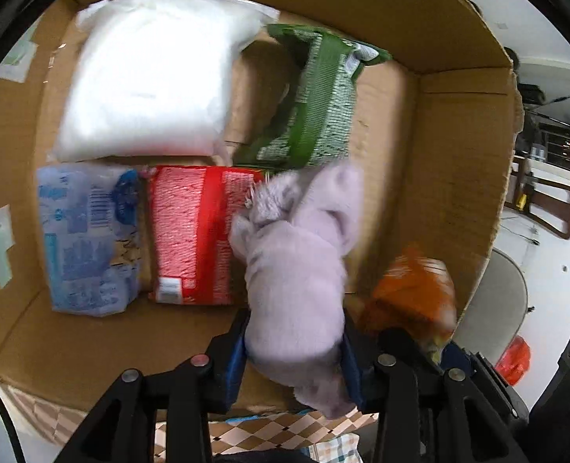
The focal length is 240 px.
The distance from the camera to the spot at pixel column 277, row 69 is 14.0 cm.
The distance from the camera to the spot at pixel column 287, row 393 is 11.7 cm.
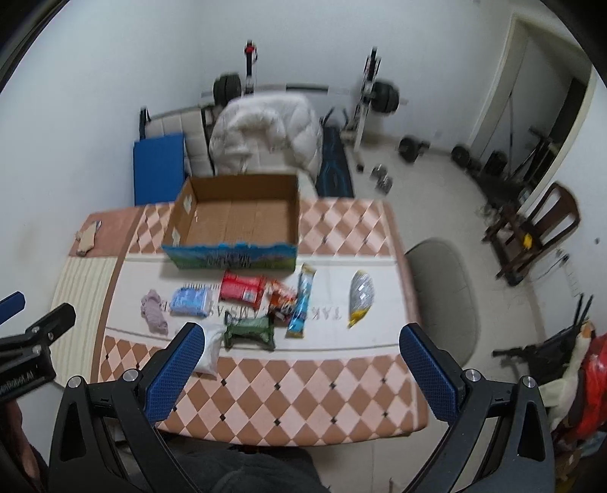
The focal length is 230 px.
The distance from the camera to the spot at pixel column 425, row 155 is 224.4 cm.
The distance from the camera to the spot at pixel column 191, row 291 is 51.9 cm.
